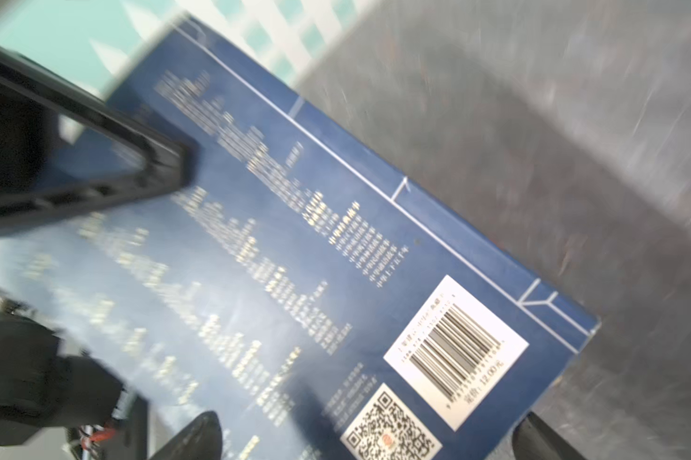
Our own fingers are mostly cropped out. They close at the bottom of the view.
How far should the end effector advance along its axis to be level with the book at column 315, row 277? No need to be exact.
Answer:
Roughly 3 centimeters.
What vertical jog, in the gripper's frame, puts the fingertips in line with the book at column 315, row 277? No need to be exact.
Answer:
The gripper should go 3 centimeters up.
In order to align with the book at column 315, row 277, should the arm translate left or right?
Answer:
I'm going with left.
